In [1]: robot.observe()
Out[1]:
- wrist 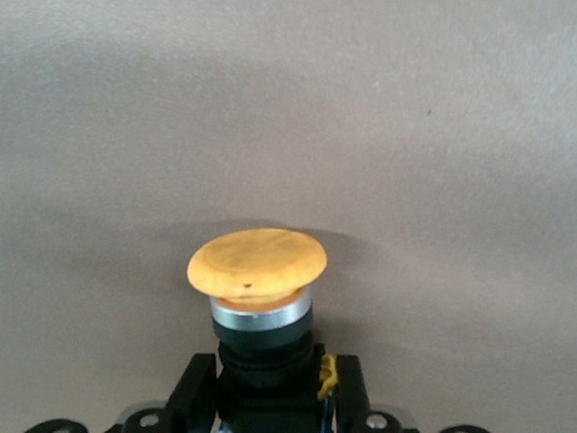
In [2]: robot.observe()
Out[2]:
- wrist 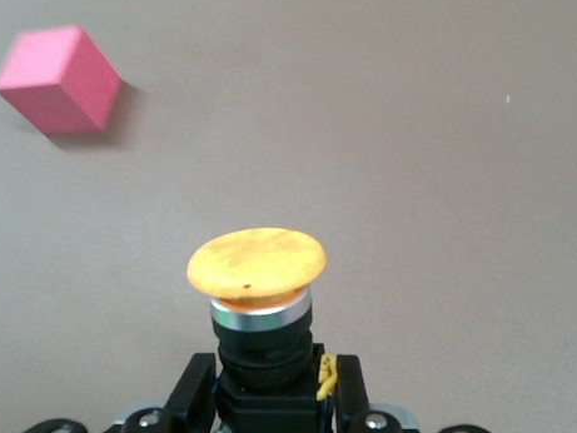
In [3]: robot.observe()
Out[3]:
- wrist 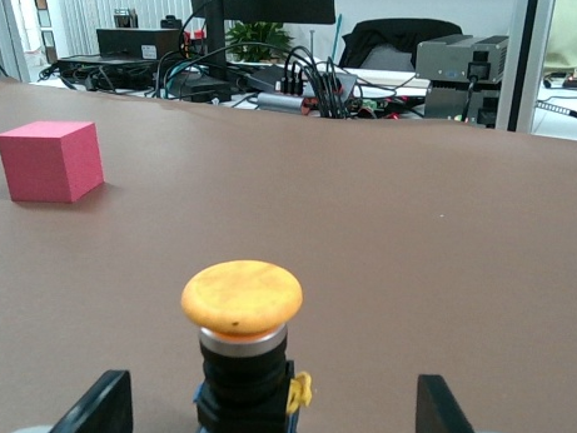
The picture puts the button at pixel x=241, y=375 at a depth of one hundred fifty millimetres.
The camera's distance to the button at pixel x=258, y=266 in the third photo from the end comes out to one hundred twenty-nine millimetres.
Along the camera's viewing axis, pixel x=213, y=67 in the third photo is one thousand eighty-two millimetres out.
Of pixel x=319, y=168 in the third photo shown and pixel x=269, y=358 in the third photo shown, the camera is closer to pixel x=269, y=358 in the third photo shown.
